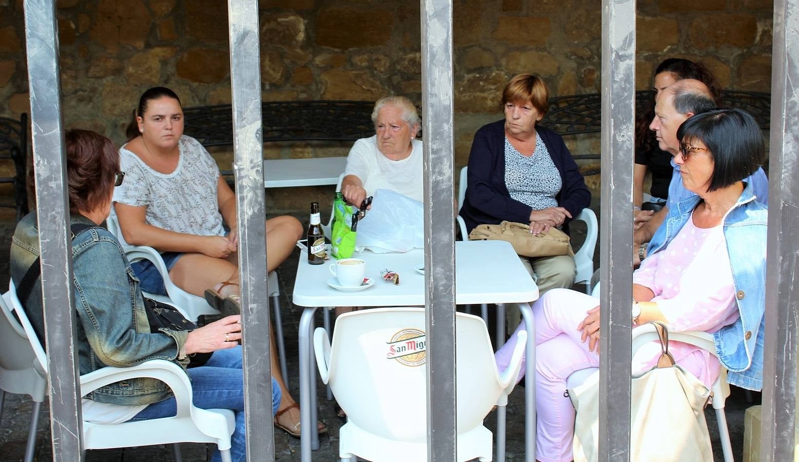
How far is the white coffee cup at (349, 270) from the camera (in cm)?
255.9
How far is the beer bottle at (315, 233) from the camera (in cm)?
291.0
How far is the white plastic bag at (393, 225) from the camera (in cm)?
310.9
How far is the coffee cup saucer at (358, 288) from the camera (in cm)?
255.9
